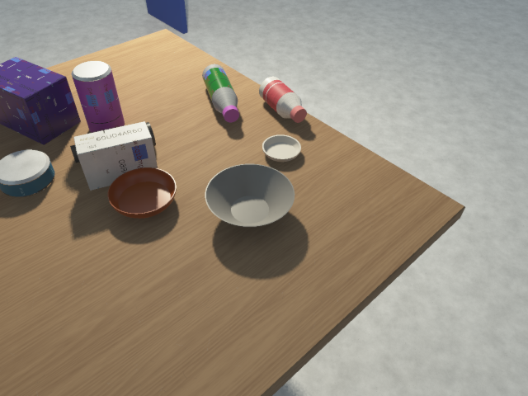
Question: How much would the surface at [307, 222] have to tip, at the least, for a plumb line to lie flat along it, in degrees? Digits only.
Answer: 90

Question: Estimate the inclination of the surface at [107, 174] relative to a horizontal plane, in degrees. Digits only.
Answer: 90

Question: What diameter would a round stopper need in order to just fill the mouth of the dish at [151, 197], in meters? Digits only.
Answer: 0.102

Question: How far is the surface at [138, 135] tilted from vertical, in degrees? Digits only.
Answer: 89

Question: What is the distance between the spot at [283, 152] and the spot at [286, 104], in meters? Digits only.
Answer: 0.105

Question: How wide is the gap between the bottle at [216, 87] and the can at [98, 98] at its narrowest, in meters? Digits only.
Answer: 0.172

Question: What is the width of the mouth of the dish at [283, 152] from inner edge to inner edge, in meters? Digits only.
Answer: 0.064

